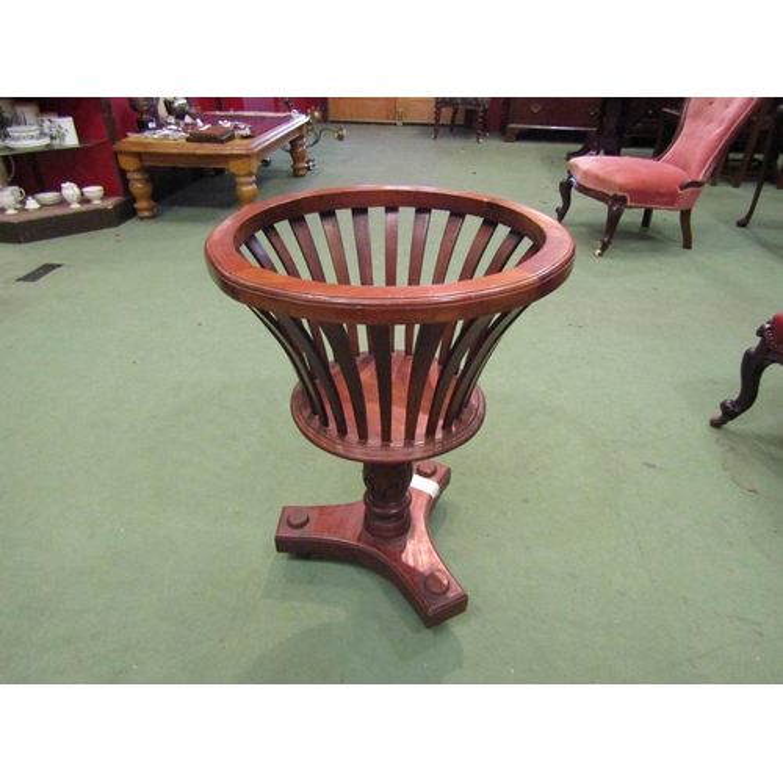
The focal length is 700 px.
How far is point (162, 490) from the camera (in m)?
1.64
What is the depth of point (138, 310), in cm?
227.4
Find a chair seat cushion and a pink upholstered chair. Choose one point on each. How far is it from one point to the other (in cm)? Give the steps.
Chair seat cushion: pixel (636, 180), depth ≈ 259.1 cm
Pink upholstered chair: pixel (663, 169), depth ≈ 262.9 cm
Difference in the image plane ≈ 12.5 cm
Depth difference = 262.9 - 259.1 = 3.8 cm
Straight-line distance = sqrt(difference in the image plane^2 + depth difference^2) = sqrt(12.5^2 + 3.8^2) = 13.1 cm
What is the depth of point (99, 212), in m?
2.87
